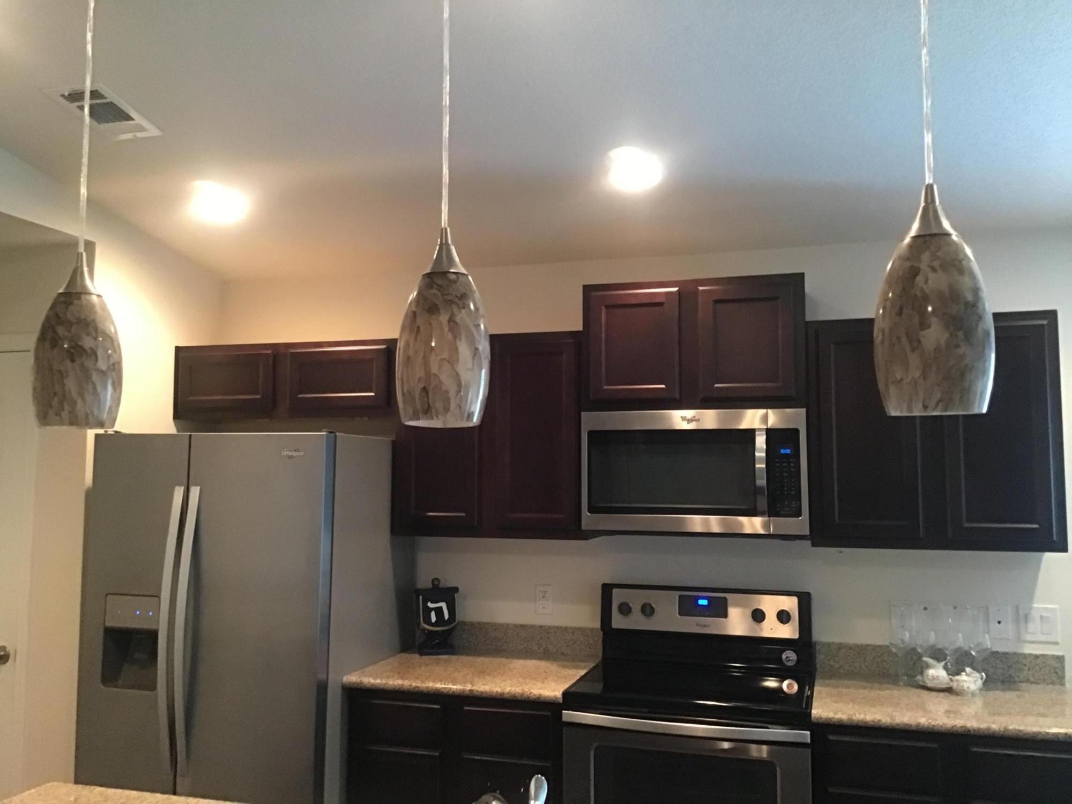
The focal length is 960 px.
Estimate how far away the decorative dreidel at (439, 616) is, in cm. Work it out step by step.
Opposite edges: (436, 578), (436, 655)
Real size ≈ 30.2 cm
Apparent size = 655 - 578 = 77 px
Distance = focal length × real size / apparent size = 960 × 30.2 / 77 = 376.5 cm
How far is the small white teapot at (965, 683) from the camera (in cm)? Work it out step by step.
Opposite edges: (950, 679), (985, 679)
Real size ≈ 11.2 cm
Apparent size = 985 - 950 = 35 px
Distance = focal length × real size / apparent size = 960 × 11.2 / 35 = 307.2 cm
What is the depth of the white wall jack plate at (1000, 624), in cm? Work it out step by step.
Opposite edges: (1000, 605), (1001, 640)
Real size ≈ 11.8 cm
Apparent size = √((1001 - 1000)² + (640 - 605)²) = 35 px
Distance = focal length × real size / apparent size = 960 × 11.8 / 35 = 323.7 cm
